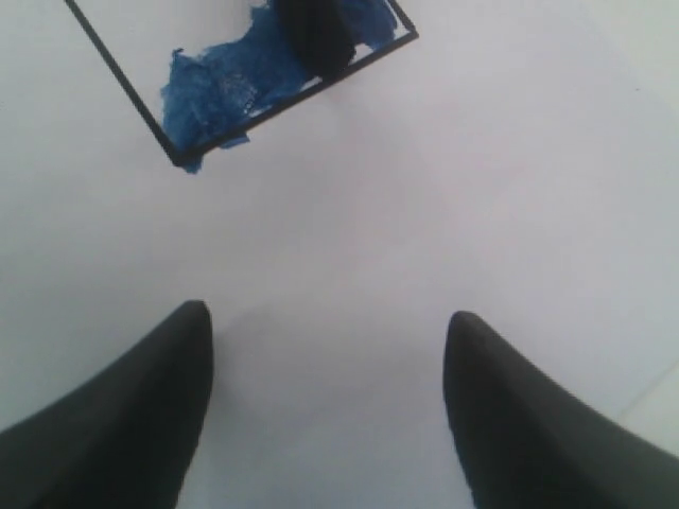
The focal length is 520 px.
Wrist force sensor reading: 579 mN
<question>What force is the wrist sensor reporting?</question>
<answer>The wrist sensor is reporting 579 mN.</answer>
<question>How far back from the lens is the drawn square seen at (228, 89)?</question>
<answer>15.9 centimeters.</answer>
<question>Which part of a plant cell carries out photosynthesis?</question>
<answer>The chloroplast</answer>
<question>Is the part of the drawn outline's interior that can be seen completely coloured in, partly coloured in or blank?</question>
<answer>It is only partly coloured in.</answer>
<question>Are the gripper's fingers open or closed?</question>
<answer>They are open.</answer>
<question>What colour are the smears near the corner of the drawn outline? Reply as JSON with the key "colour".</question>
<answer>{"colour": "blue"}</answer>
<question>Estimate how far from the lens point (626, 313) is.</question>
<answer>15.5 centimeters.</answer>
